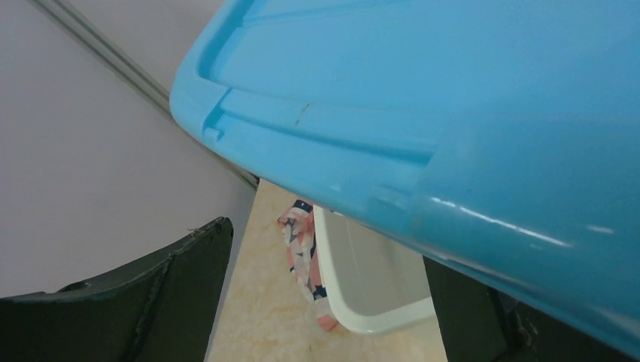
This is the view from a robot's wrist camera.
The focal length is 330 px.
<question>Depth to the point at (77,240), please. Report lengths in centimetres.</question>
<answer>47.5 centimetres.</answer>
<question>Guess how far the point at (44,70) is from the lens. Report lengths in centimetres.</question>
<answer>49.3 centimetres.</answer>
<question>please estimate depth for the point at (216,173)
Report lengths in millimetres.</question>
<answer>744 millimetres.</answer>
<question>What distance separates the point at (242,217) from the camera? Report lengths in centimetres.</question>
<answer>77.7 centimetres.</answer>
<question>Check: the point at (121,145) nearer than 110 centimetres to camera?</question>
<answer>Yes.</answer>
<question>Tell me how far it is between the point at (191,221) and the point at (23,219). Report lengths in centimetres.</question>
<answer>26.3 centimetres.</answer>
